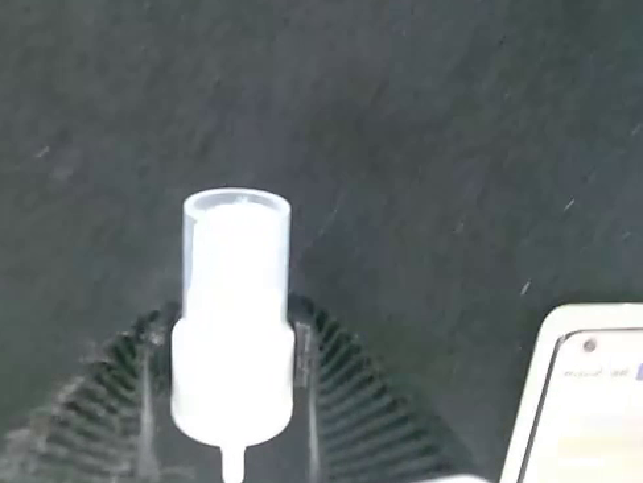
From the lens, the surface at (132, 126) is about 13.9 centimetres away.
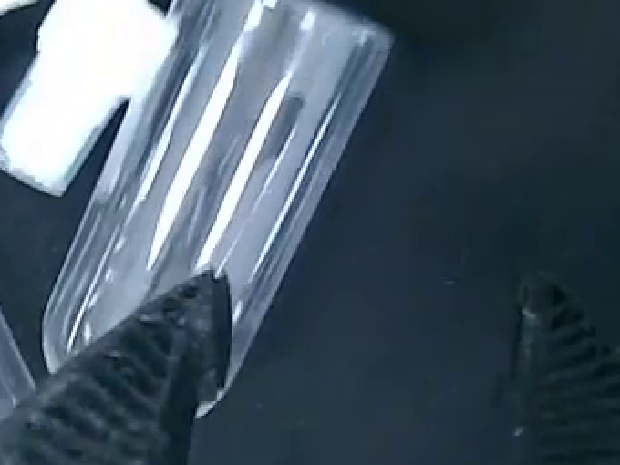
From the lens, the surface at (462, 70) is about 19.1 centimetres away.
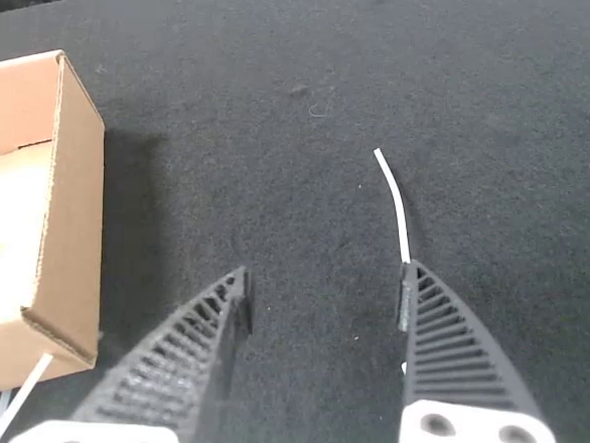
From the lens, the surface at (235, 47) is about 31.7 centimetres away.
